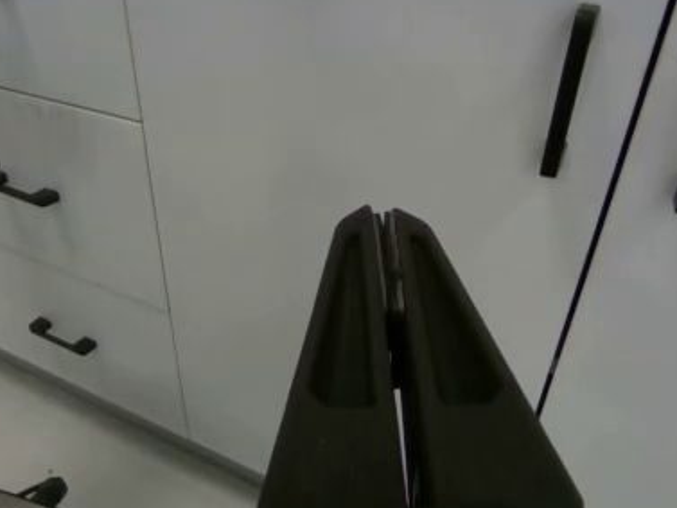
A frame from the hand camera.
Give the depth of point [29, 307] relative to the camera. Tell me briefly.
Estimated at 0.796 metres.

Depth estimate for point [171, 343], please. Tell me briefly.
That's 0.683 metres.

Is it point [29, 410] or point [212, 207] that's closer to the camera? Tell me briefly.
point [212, 207]

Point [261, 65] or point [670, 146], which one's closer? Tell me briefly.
It looks like point [670, 146] is nearer.

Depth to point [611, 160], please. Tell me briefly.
0.374 metres, roughly.

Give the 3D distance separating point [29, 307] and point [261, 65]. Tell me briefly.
roughly 0.543 metres

